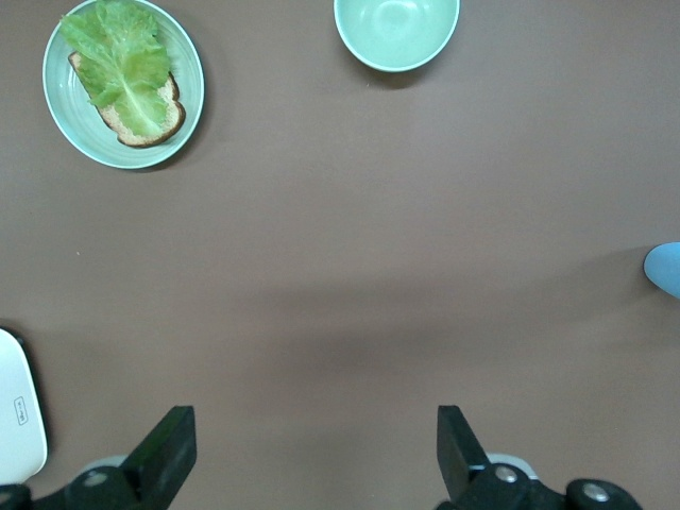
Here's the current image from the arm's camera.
Input: Taking depth into account, what's the distance between pixel [105, 32] and pixel [515, 47]? Use a full sentence.
Output: From pixel [105, 32] to pixel [515, 47] it is 19.2 inches.
Input: Estimate the true distance between pixel [493, 57] and pixel [239, 260]. Use a full sentence.
Output: Measured point to point, pixel [493, 57] and pixel [239, 260] are 16.0 inches apart.
Input: What distance separates pixel [515, 47] from the camera? Use a full sentence.
Output: Pixel [515, 47] has a depth from the camera of 19.2 inches.
Input: Pixel [214, 147] — depth? Use a full sentence.
Output: Along the camera's viewing axis, pixel [214, 147] is 20.7 inches out.
